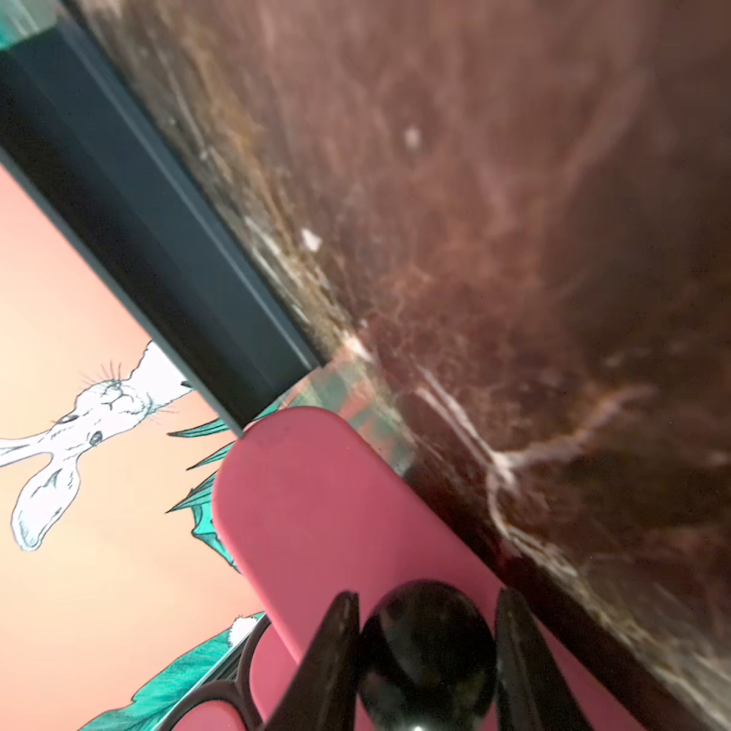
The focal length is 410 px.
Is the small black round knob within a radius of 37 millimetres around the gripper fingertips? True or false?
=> true
